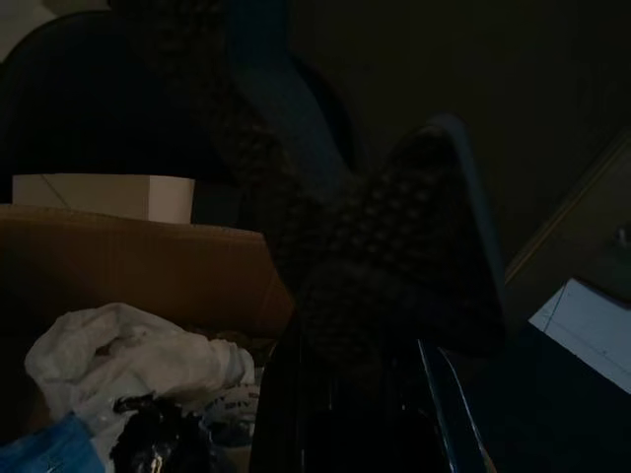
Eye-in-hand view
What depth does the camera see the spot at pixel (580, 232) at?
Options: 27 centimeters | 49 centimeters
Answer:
49 centimeters
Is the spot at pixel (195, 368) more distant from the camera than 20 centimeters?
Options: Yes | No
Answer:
Yes
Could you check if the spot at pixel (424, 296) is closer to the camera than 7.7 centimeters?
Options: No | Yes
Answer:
Yes
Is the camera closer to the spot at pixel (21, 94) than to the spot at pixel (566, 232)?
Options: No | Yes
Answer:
Yes
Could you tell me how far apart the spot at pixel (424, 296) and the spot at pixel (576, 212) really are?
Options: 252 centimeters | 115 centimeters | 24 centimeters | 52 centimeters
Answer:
52 centimeters
